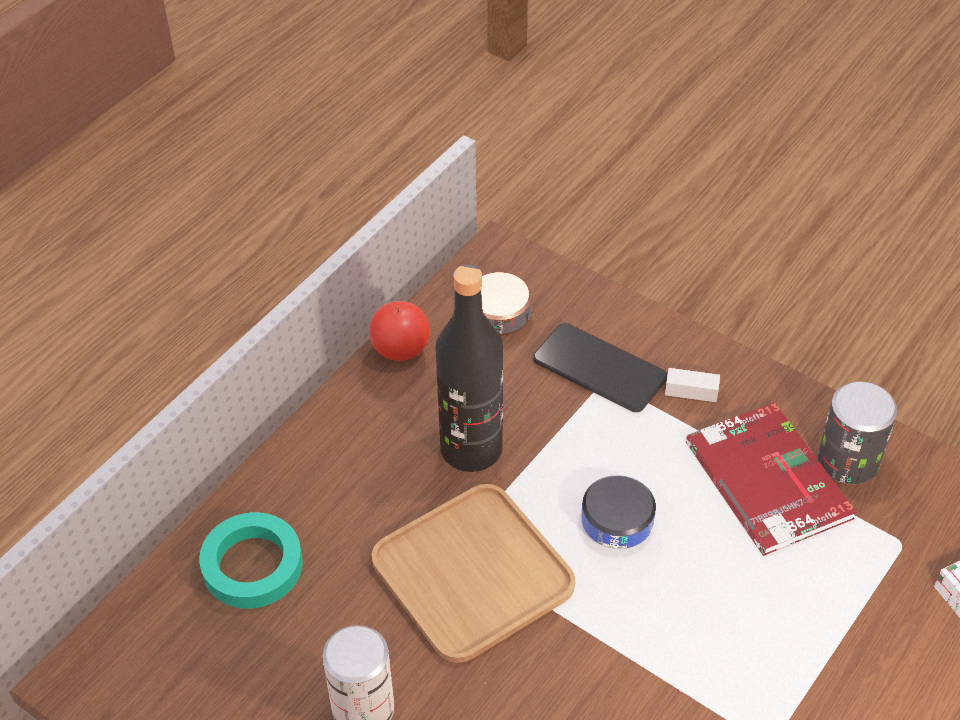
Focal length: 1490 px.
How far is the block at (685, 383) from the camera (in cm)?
184.1
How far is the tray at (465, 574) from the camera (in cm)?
176.9
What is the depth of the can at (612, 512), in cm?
171.1
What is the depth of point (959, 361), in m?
2.740
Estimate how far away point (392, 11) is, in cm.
345.3
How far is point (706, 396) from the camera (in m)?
1.850
